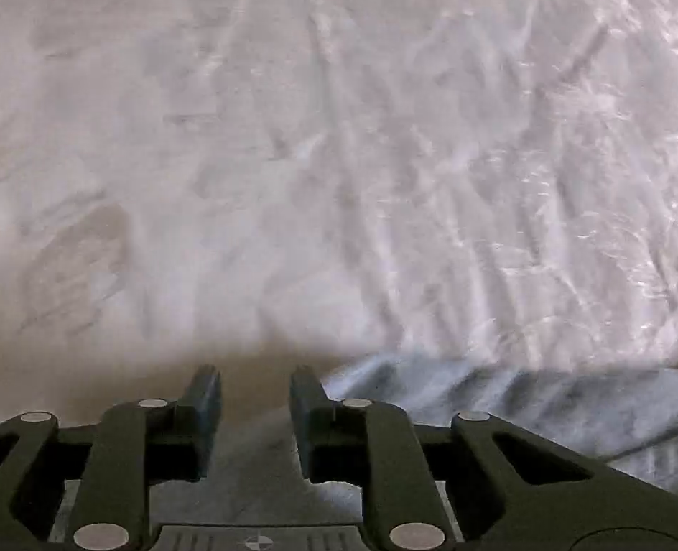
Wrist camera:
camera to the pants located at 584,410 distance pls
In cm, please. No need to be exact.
23 cm.
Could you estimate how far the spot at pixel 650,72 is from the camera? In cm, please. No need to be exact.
29 cm.
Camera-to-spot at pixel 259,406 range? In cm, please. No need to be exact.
20 cm.
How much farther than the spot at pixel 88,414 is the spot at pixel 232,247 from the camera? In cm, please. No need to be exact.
3 cm.
